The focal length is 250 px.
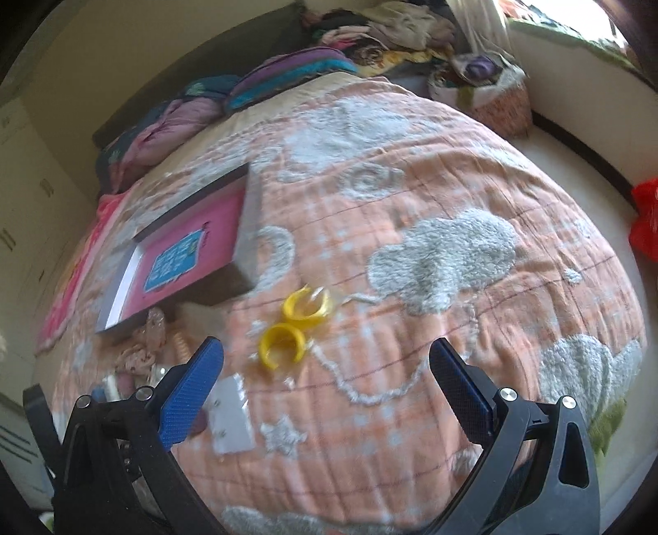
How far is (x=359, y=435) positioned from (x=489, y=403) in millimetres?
106

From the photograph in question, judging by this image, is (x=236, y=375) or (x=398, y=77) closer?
(x=236, y=375)

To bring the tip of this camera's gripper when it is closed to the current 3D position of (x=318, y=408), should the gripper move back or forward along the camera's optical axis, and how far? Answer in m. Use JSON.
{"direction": "forward", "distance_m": 0.028}

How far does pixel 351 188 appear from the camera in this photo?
280 mm

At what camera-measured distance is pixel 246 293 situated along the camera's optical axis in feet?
0.784

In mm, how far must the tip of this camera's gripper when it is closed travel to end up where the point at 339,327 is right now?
62

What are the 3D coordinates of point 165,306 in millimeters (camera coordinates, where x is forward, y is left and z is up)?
(232, 175, -40)

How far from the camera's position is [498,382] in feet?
0.422

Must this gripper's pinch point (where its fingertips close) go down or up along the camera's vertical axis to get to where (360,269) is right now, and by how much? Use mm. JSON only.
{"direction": "up", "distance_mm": 37}

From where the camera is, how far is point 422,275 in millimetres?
192

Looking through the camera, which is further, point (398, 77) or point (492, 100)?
point (398, 77)

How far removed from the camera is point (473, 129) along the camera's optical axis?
28.1cm

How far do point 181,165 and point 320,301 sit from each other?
833 millimetres

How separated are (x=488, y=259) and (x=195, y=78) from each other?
222.6 cm

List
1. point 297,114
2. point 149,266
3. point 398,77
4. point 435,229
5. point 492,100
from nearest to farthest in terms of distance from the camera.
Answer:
1. point 435,229
2. point 149,266
3. point 297,114
4. point 492,100
5. point 398,77

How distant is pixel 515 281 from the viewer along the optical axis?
0.523 ft

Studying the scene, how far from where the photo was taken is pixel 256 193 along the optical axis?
32.4cm

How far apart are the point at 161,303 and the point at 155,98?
2.226 metres

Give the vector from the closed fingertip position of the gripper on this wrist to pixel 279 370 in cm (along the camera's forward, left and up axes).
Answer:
(5.4, 3.8, -4.2)

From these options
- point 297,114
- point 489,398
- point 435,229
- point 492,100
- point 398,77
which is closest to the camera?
point 489,398

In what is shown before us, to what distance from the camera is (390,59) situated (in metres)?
1.072

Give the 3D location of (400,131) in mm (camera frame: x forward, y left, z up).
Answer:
(331, -111, 210)

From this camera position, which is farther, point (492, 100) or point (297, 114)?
point (492, 100)

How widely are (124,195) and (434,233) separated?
4.595 ft

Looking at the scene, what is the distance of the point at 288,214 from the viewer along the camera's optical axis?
0.947ft

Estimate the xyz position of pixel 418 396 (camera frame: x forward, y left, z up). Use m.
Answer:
(0.143, -0.060, -0.083)

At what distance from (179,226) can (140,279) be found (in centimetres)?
12.1
